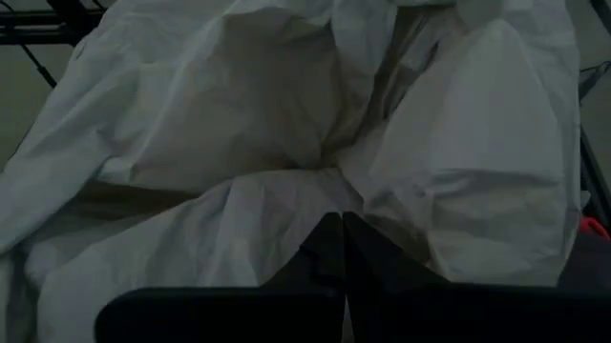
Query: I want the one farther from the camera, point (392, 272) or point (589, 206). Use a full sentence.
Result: Of point (392, 272) and point (589, 206), the more distant from the viewpoint is point (589, 206).
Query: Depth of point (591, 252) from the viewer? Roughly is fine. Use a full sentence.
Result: In this image, the depth of point (591, 252) is roughly 0.27 metres.
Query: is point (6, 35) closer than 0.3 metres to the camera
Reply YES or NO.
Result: NO
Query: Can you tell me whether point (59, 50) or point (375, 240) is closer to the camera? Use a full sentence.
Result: Of point (59, 50) and point (375, 240), nearest the camera position is point (375, 240).
